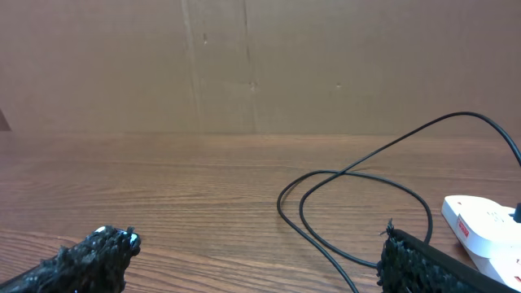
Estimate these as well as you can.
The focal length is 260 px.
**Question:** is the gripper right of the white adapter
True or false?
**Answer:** False

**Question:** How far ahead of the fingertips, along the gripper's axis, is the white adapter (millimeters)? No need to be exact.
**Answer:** About 133 mm, forward only.

